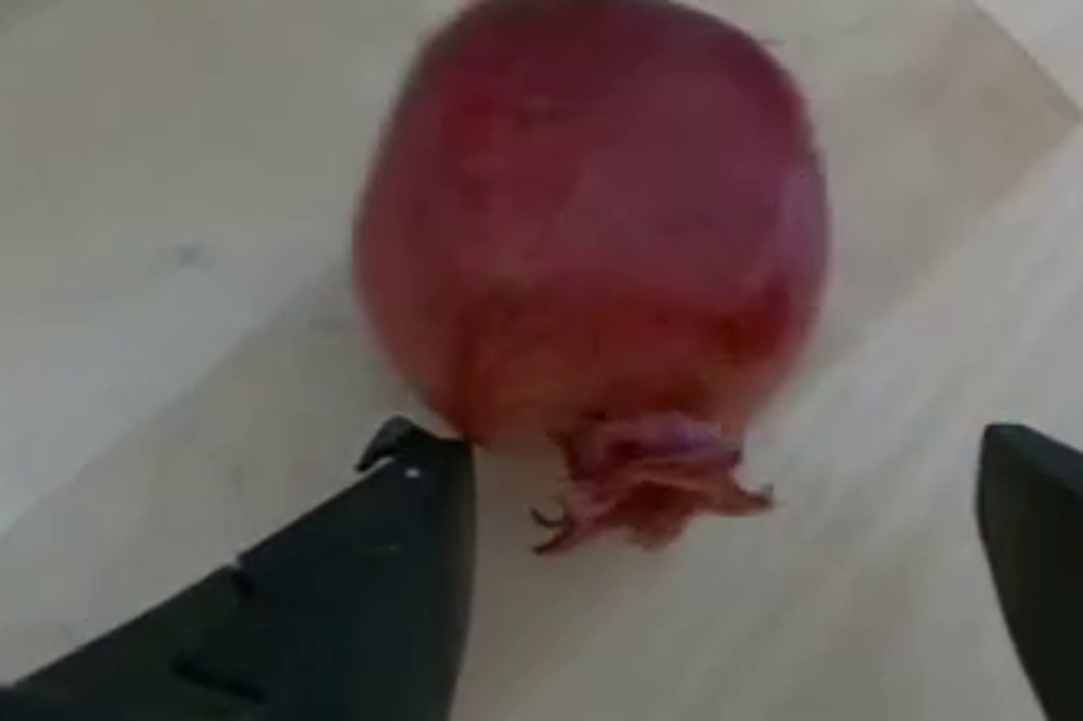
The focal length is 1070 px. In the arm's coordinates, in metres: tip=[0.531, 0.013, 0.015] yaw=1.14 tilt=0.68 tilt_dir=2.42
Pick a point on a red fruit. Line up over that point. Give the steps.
Red fruit: pixel (590, 209)
Spot straight below the gripper: (722, 462)
Gap right in the image: about -0.018 m
Gap up in the image: about 0.019 m
Image right, in the arm's axes = (cos(yaw), sin(yaw)) = (cos(1.14), sin(1.14)) = (0.418, 0.909)
Image up, in the arm's axes = (-sin(yaw), cos(yaw)) = (-0.909, 0.418)
Move = gap right * image right + gap up * image up = -0.018 * (0.418, 0.909) + 0.019 * (-0.909, 0.418) = (-0.025, -0.008) m
New position = tip + move = (0.531, 0.013) + (-0.025, -0.008) = (0.506, 0.005) m
Distance to move = sqrt((-0.025)^2 + (-0.008)^2) = 0.026 m
Lined up before moving (within 0.02 m)? 0.026 >= 0.02, so no
